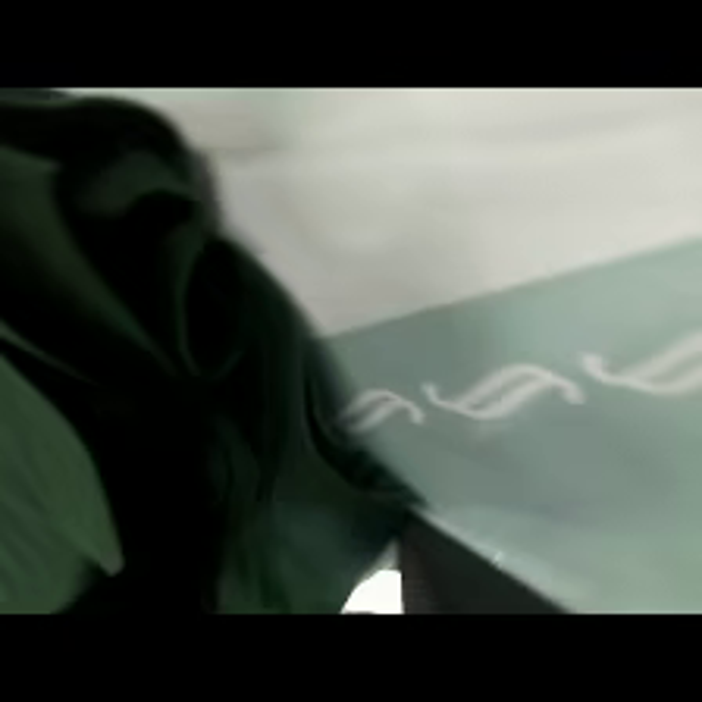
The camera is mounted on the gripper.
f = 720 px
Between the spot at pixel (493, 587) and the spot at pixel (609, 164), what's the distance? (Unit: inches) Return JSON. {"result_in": 3}
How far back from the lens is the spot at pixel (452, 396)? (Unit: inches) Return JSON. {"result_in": 6}
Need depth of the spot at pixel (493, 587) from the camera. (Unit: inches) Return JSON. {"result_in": 6}
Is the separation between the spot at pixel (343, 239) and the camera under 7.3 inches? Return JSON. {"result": true}
